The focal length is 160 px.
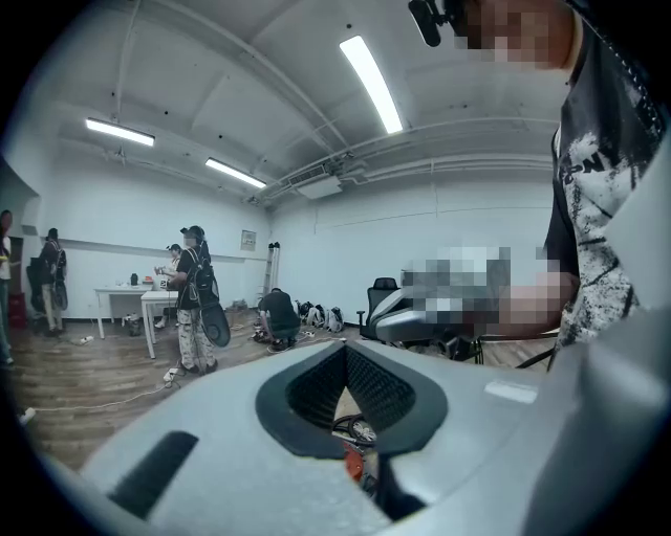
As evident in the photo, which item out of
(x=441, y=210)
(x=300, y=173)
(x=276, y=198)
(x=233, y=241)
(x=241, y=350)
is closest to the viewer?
(x=241, y=350)

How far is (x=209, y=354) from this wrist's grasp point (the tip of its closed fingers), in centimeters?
203.1

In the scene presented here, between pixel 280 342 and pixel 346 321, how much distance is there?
4.731ft

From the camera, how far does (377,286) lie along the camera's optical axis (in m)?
2.322

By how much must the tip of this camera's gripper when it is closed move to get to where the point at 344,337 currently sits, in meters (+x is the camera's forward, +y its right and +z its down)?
(2.437, 0.067, 1.187)

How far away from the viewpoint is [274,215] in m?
4.724

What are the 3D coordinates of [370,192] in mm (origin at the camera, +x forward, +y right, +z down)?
(3071, 629, -1497)

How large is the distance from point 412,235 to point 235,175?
3.339m

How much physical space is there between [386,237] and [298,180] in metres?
2.073

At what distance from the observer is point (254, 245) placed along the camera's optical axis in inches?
167.82

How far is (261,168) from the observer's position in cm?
288.6

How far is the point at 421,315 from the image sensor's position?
14.8cm

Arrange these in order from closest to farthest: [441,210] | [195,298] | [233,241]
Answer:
1. [195,298]
2. [441,210]
3. [233,241]

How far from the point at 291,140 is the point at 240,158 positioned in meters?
1.079

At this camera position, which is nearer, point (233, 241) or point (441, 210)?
point (441, 210)

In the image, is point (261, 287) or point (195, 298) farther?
point (261, 287)

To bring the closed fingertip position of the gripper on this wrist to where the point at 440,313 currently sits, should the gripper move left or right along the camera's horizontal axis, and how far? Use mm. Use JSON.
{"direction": "right", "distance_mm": 96}

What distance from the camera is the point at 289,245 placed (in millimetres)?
4184

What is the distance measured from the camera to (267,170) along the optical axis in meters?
3.021

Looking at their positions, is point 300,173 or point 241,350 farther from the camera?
point 300,173

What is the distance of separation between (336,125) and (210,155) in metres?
2.396

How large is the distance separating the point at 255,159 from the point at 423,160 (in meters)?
3.153

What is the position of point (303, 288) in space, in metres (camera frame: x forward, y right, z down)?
(3.774, -0.884, 0.580)

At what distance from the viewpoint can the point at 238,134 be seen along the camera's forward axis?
204.3 centimetres

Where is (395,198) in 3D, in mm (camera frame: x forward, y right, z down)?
(2797, 1057, -1261)

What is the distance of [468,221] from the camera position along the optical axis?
2125 mm

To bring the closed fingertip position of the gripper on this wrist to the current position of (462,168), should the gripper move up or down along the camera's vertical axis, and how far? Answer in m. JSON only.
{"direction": "up", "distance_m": 1.558}
